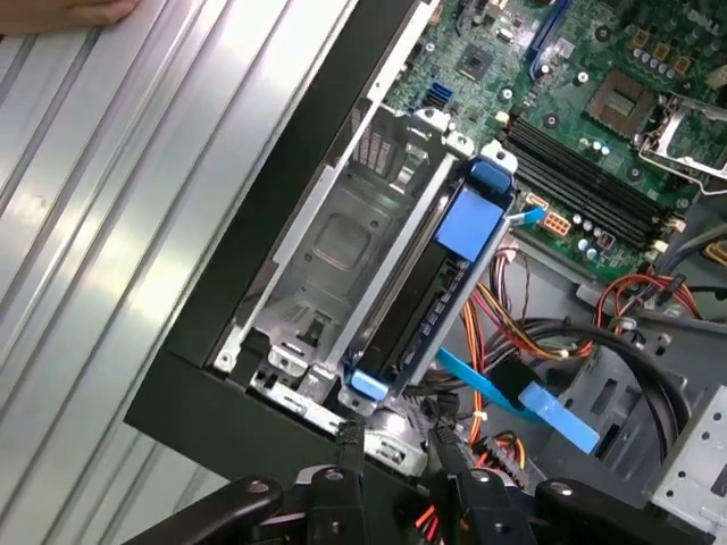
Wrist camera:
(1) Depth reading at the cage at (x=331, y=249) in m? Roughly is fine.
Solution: 0.35 m
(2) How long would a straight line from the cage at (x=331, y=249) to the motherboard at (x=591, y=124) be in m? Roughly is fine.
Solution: 0.22 m
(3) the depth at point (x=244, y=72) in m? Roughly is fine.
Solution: 0.34 m
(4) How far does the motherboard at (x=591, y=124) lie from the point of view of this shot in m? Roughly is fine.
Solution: 0.33 m
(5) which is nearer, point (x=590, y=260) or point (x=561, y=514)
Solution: point (x=561, y=514)
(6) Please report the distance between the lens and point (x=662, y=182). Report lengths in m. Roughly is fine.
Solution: 0.34 m
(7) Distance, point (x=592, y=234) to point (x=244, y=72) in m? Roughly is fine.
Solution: 0.29 m
